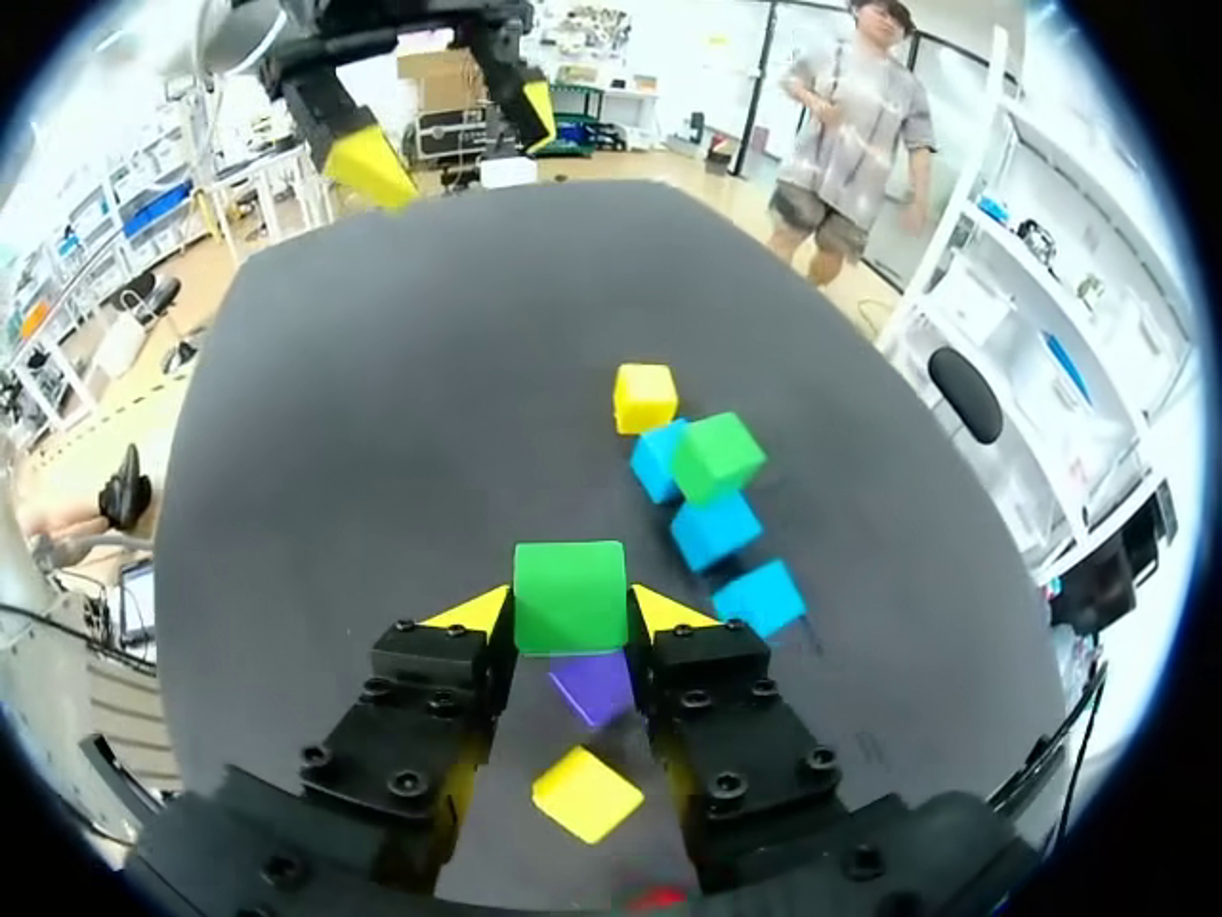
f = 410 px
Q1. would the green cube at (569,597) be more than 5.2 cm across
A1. No

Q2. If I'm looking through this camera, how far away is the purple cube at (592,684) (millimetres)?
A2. Around 134 mm

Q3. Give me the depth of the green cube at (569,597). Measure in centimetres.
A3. Around 9.8 cm

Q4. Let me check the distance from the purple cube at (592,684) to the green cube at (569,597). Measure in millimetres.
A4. Around 63 mm

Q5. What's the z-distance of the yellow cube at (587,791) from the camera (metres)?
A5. Around 0.107 m

